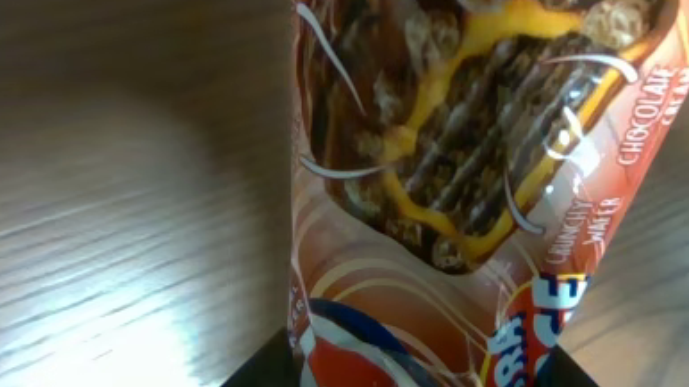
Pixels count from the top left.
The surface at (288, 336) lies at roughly 9.0 centimeters from the camera.
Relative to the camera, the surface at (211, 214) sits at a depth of 15.6 centimeters.
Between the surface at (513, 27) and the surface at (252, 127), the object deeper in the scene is the surface at (252, 127).
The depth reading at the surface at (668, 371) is 22.4 centimeters.
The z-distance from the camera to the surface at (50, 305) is 14.8 centimeters.
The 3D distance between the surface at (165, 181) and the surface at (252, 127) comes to 2.6 centimeters.
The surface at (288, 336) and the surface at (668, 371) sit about 19.9 centimeters from each other.
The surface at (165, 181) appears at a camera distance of 15.1 centimeters.
